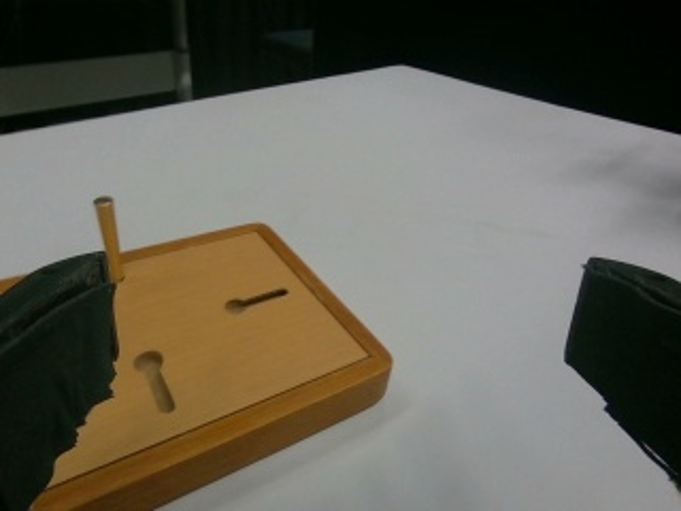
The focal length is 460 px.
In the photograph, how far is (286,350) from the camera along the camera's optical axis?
181 millimetres

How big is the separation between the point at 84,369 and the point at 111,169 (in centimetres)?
32.1

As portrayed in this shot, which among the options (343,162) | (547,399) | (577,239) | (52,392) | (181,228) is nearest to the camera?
(52,392)

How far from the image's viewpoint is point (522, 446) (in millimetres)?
183

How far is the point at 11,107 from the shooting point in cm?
152.4

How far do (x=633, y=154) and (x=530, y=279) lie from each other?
0.294 meters

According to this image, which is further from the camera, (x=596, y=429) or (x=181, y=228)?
(x=181, y=228)

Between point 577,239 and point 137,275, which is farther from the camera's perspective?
point 577,239

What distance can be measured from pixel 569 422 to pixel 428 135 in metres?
0.336

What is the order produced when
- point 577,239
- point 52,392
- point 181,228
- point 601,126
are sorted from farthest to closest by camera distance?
point 601,126 > point 577,239 > point 181,228 > point 52,392

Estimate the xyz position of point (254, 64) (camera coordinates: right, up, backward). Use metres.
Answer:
(-0.489, 1.074, -2.568)

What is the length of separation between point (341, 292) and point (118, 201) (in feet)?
0.565

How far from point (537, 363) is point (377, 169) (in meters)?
0.216

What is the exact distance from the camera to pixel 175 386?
0.160m

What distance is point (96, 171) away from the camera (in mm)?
340

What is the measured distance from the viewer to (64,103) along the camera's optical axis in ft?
5.382

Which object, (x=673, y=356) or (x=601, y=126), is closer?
(x=673, y=356)

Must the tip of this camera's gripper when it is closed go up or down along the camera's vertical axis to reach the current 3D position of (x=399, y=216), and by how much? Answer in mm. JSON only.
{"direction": "up", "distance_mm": 35}

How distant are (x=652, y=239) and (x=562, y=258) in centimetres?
8.2

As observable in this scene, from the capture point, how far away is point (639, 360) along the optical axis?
7.6 centimetres

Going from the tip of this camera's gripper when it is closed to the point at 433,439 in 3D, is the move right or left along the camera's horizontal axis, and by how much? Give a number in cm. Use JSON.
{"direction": "right", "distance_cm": 3.6}

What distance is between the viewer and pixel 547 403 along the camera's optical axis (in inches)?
7.98

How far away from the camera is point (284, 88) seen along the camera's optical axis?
57.5 centimetres

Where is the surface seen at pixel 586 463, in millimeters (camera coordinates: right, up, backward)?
(91, -78, -180)

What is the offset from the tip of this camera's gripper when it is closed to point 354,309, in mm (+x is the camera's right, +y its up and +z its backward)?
(8, -20, -124)

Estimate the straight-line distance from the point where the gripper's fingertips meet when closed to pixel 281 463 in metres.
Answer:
0.086

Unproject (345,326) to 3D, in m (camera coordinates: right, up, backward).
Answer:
(0.002, -0.030, -0.196)
